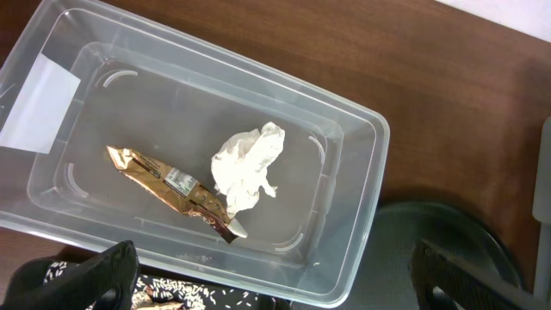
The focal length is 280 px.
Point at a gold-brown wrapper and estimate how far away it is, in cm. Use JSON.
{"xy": [173, 185], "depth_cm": 29.7}
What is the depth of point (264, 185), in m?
0.312
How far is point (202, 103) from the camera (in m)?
0.336
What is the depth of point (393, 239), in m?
0.377
